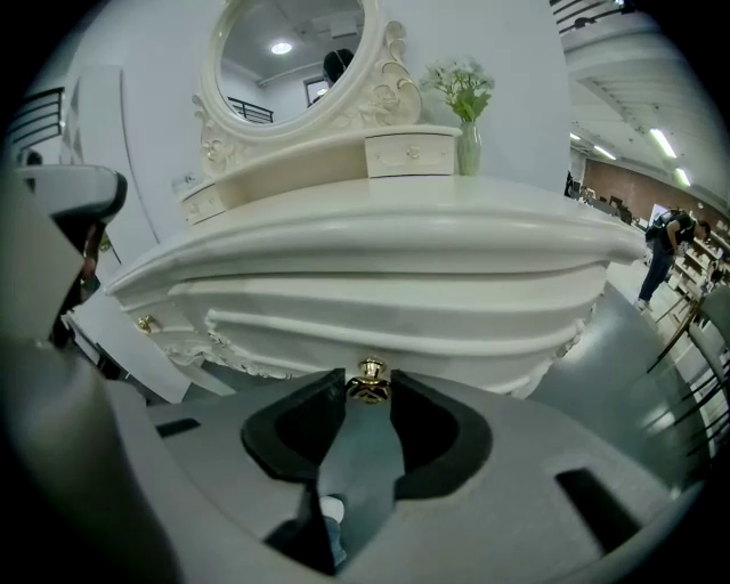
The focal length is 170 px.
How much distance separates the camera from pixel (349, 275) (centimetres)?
9.8 cm.

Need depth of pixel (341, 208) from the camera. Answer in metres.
0.073 m.

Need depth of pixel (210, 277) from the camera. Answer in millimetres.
114 mm.

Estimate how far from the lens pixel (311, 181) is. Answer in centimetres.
38.6 cm.

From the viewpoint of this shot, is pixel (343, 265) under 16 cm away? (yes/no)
Yes.

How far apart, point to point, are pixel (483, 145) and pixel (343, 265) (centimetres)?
50.3 cm.

